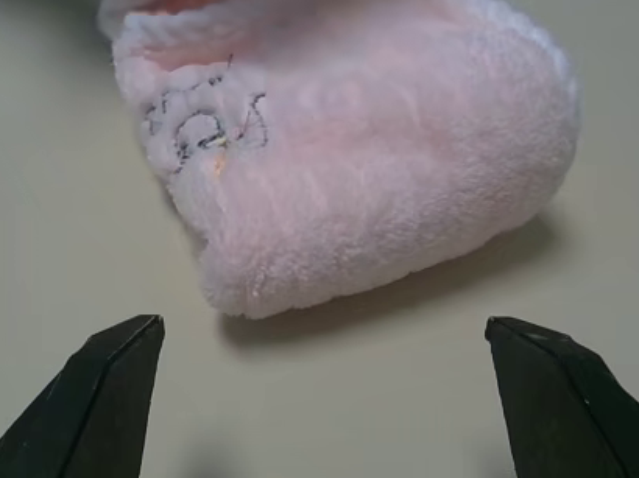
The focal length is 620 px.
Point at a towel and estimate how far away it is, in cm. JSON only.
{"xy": [374, 150], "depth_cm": 18.4}
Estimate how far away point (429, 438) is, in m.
0.16
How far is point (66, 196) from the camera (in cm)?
21.0
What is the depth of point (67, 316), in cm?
17.6
